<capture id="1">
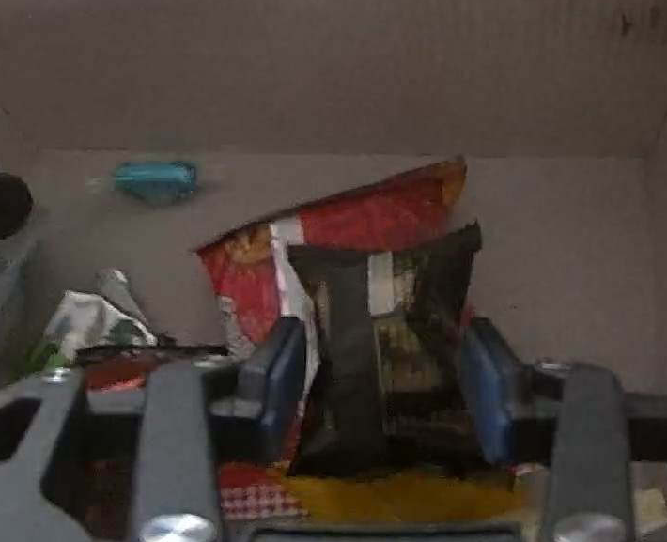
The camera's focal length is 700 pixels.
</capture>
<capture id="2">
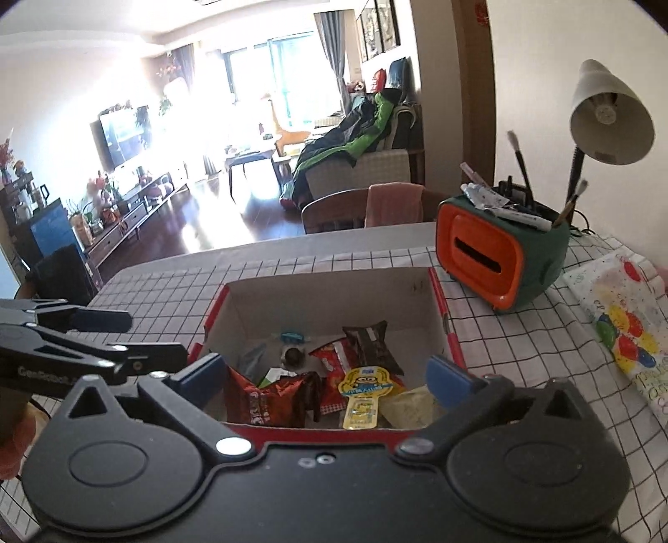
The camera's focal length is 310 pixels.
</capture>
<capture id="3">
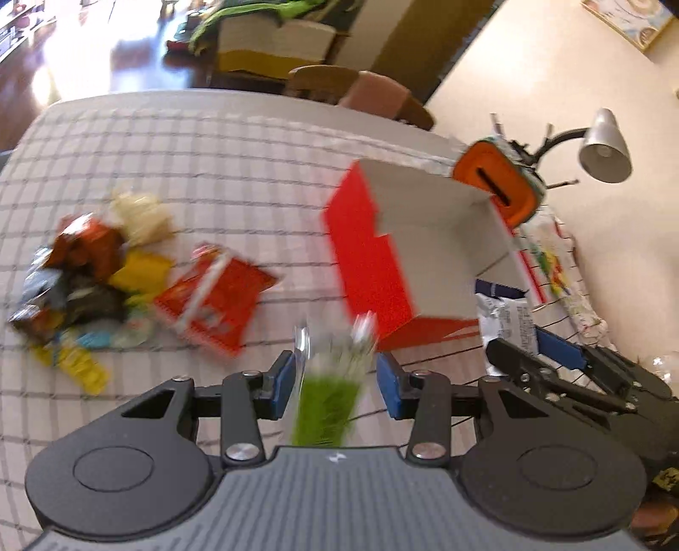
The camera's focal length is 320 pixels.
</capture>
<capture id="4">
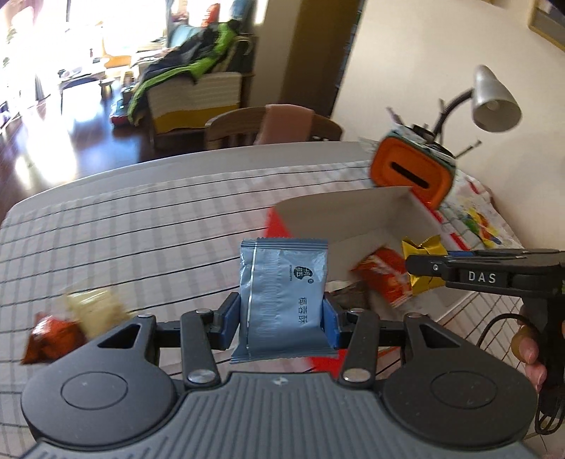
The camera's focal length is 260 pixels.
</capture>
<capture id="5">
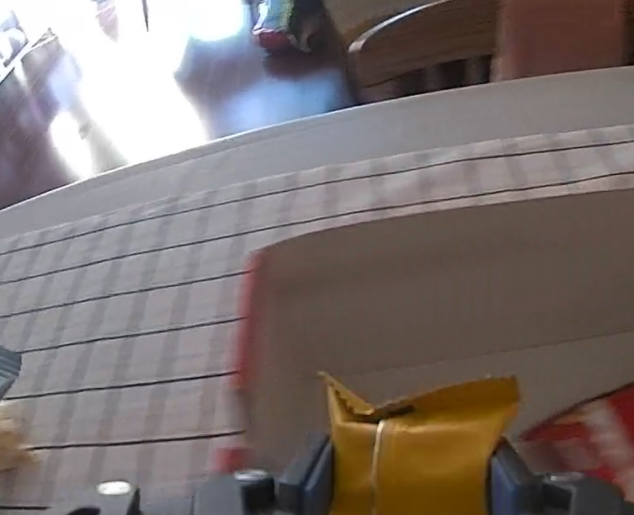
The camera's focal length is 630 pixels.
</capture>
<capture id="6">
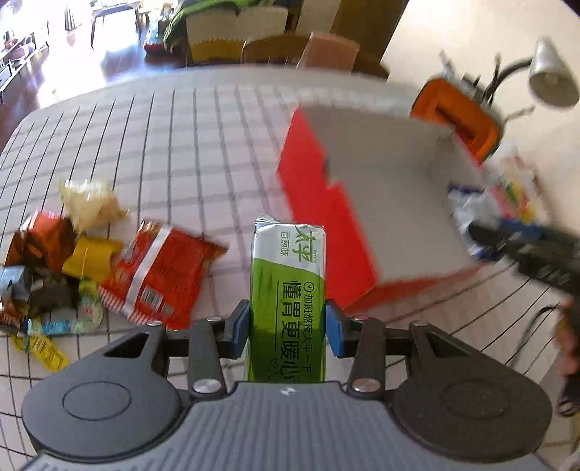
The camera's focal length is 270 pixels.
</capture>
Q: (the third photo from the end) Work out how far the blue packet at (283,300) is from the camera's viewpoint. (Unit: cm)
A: The blue packet at (283,300) sits 14.0 cm from the camera.
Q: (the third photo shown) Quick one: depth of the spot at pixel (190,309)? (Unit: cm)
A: The spot at pixel (190,309) sits 28.3 cm from the camera.
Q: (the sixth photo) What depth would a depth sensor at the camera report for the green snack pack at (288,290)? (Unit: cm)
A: Judging by eye, the green snack pack at (288,290) is 12.3 cm from the camera.
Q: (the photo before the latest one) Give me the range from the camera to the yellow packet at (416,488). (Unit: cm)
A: In camera coordinates, the yellow packet at (416,488) has a depth of 12.0 cm.
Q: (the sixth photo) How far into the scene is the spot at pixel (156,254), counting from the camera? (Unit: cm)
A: The depth of the spot at pixel (156,254) is 23.6 cm.
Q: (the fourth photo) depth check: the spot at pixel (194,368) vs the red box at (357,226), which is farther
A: Comparing the red box at (357,226) and the spot at pixel (194,368), the more distant object is the red box at (357,226).
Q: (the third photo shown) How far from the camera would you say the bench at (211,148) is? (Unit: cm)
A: The picture puts the bench at (211,148) at a depth of 42.9 cm.
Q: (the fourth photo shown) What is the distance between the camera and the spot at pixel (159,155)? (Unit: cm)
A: The spot at pixel (159,155) sits 188.5 cm from the camera.
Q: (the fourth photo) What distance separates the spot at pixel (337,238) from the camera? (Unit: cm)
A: From the lens, the spot at pixel (337,238) is about 45.0 cm away.
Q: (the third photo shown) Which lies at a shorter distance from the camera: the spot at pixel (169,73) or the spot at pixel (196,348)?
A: Comparing how far the spot at pixel (169,73) and the spot at pixel (196,348) are from the camera, the nearer is the spot at pixel (196,348).
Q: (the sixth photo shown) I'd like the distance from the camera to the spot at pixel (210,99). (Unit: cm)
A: In camera coordinates, the spot at pixel (210,99) has a depth of 41.9 cm.
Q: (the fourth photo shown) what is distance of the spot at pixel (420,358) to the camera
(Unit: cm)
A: The spot at pixel (420,358) sits 6.2 cm from the camera.
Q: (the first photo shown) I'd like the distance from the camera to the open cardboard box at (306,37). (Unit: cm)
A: The picture puts the open cardboard box at (306,37) at a depth of 22.3 cm.
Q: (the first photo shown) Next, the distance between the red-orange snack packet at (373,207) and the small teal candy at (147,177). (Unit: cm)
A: The small teal candy at (147,177) lies at a distance from the red-orange snack packet at (373,207) of about 10.6 cm.
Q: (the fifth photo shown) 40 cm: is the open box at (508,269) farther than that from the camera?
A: no
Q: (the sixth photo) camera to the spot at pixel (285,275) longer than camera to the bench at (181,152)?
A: no
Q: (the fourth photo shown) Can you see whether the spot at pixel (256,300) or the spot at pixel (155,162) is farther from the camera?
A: In terms of distance to the camera, between the spot at pixel (256,300) and the spot at pixel (155,162) the larger belongs to the spot at pixel (155,162).
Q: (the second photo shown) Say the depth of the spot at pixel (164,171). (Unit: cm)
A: The spot at pixel (164,171) lies at roughly 381.6 cm from the camera.
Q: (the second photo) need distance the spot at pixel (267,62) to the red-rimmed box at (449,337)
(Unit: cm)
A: distance from the spot at pixel (267,62) to the red-rimmed box at (449,337) is roughly 512.4 cm
